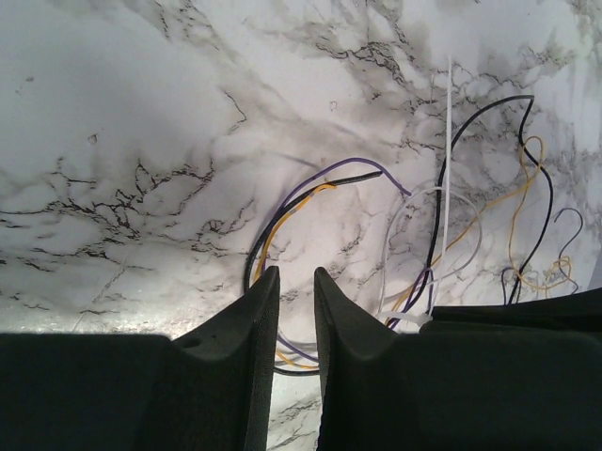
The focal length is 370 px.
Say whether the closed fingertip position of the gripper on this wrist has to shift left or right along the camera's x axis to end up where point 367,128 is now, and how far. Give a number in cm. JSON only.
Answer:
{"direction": "right", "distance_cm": 4.3}

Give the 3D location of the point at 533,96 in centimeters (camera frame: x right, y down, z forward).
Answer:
(20.6, -11.6, 32.3)

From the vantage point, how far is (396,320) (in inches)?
10.33

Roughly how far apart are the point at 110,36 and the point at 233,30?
46mm

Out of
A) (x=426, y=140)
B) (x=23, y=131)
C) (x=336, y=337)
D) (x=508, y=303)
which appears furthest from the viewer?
(x=508, y=303)

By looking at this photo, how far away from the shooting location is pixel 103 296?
13.6cm

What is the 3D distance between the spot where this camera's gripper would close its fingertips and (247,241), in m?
0.030

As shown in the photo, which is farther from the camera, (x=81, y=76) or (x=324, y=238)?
(x=324, y=238)

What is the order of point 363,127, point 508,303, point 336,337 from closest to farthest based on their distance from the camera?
point 336,337
point 363,127
point 508,303

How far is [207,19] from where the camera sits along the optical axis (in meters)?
0.137

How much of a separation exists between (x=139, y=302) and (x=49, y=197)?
51 mm

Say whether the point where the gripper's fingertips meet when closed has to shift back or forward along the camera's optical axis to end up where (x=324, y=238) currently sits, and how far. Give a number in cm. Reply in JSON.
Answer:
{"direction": "forward", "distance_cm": 5.1}

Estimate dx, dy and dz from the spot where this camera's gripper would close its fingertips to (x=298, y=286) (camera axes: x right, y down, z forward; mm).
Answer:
(5, 14, 48)

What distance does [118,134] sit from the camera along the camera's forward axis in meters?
0.127

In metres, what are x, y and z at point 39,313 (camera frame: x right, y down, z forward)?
(-0.089, 0.030, 0.125)

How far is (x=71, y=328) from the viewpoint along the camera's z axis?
0.132m

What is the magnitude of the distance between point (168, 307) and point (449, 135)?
0.210m

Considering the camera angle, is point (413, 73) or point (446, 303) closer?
point (413, 73)

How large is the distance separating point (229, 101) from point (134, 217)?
0.059 m

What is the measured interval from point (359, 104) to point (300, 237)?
77 millimetres

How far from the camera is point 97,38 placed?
11.7cm

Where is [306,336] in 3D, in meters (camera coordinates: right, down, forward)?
(0.003, 0.063, 0.210)

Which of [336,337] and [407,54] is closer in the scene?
[336,337]

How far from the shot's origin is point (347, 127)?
19.3 centimetres

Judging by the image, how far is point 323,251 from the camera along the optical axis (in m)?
0.203

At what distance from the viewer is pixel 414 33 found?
20.9cm

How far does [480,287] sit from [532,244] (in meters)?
0.115
